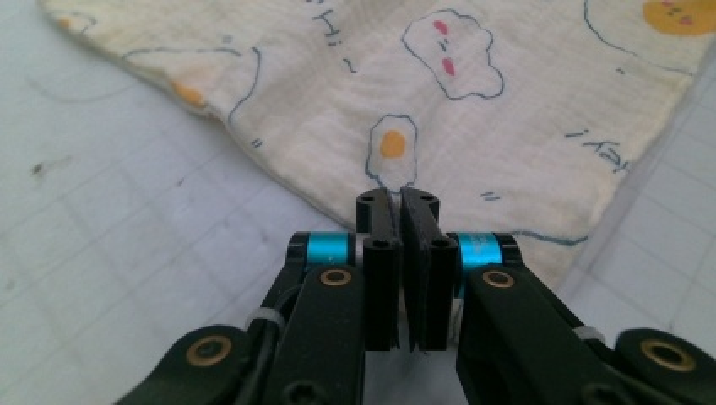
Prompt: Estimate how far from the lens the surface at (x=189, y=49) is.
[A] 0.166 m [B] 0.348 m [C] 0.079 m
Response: A

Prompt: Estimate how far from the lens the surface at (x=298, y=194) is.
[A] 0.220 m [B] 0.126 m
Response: B

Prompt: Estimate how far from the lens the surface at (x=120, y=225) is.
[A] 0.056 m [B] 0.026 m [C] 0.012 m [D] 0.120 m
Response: D

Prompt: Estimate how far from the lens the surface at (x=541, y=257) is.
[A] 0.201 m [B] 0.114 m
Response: B

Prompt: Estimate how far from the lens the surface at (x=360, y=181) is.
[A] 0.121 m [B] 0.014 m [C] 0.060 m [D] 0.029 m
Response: A

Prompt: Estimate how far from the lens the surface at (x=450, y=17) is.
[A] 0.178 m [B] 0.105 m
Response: A

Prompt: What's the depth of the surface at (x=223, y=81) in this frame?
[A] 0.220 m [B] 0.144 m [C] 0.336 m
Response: B

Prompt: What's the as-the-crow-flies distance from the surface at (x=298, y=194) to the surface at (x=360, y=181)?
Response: 0.022 m.

